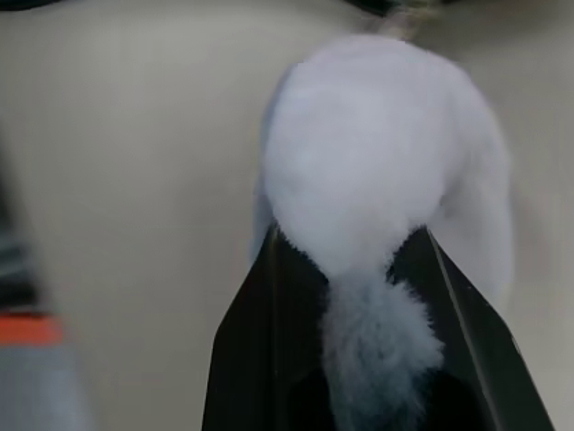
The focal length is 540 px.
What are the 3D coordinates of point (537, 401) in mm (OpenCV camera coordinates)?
(28, 21, 62)

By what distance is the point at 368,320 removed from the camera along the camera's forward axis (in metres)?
0.06

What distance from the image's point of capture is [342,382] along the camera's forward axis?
0.06m

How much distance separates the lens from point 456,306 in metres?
0.07

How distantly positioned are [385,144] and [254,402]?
1.42 inches

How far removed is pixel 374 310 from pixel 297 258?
11mm

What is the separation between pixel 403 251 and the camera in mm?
68

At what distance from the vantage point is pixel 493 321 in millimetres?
67

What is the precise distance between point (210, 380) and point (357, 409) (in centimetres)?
1.7

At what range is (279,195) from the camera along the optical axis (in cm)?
7.3

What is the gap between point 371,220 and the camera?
68 millimetres

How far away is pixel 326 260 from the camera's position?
0.224ft

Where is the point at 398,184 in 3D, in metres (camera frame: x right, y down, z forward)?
(0.015, -0.004, 0.072)

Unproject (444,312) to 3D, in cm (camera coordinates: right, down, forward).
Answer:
(1.8, 1.1, 6.4)

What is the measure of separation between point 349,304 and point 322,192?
1.4cm

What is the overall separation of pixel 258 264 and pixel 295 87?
0.03m

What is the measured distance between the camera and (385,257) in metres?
0.07
